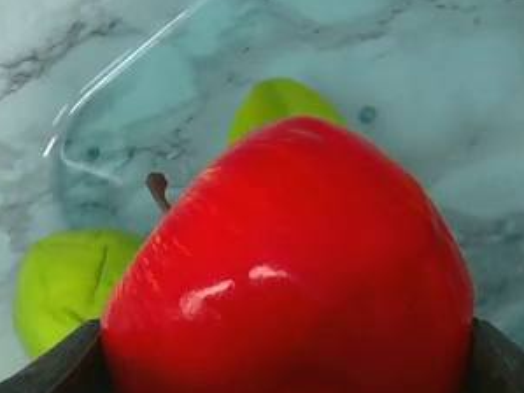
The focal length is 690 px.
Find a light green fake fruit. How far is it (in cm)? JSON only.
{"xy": [70, 271], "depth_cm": 24.9}
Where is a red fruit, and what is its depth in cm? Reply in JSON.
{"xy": [286, 327], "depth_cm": 11.5}
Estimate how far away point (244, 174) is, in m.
0.124
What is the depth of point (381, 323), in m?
0.120
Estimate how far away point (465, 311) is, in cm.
13.4
